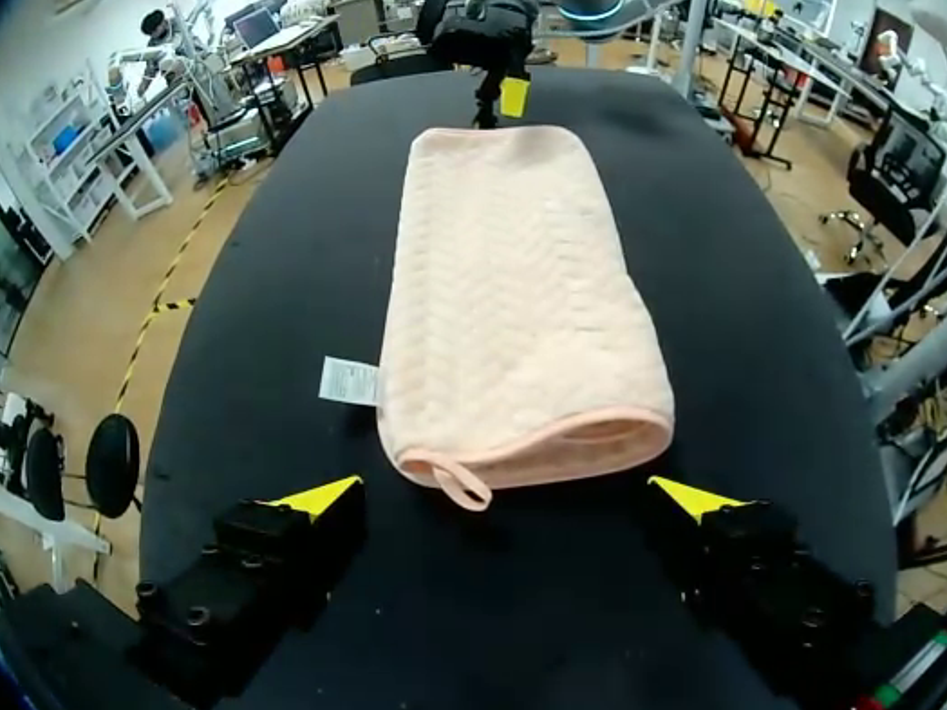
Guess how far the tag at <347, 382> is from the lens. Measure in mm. about 241 mm
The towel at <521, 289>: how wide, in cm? about 17.3 cm
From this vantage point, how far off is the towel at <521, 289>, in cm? about 25.7 cm
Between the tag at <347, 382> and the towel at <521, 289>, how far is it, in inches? about 5.2 in
